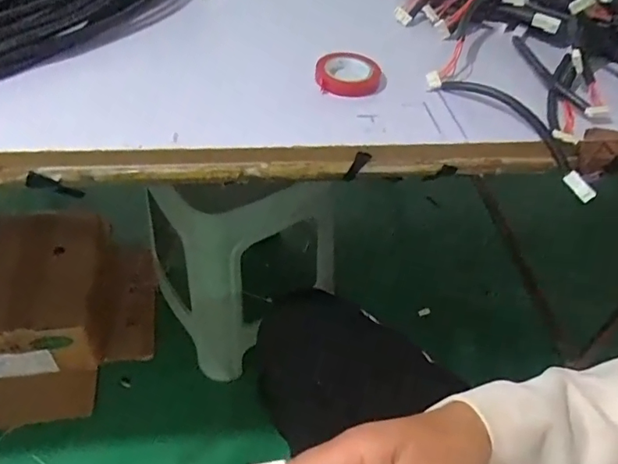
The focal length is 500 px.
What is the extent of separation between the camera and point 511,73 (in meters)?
0.569

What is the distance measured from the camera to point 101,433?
1.010 m

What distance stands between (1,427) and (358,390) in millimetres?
701

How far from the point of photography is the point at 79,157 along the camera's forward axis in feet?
1.232

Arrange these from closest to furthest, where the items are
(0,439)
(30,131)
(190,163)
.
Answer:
(190,163) < (30,131) < (0,439)

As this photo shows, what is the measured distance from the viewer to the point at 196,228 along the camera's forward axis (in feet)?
2.728

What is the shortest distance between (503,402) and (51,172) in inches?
13.70

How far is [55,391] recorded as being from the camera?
1011 millimetres

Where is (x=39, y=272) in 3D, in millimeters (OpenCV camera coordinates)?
(-577, 86, 1074)

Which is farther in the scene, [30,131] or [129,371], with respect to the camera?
[129,371]

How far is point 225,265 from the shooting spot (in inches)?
34.83

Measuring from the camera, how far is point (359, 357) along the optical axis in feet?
3.328

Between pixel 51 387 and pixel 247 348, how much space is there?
403 millimetres

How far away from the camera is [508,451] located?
0.902ft

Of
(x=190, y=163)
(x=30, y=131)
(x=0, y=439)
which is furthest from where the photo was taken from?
(x=0, y=439)

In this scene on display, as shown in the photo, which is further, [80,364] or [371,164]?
[80,364]

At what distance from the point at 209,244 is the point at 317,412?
44.3 centimetres

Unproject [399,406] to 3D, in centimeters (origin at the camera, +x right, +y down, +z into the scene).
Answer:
(17.9, 34.7, 100.0)

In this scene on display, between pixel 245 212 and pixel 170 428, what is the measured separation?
526mm

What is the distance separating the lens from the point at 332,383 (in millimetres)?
1028

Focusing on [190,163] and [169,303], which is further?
[169,303]

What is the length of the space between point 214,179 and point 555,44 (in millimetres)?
376

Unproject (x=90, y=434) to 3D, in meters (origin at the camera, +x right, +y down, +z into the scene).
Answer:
(-0.437, 0.405, 1.005)
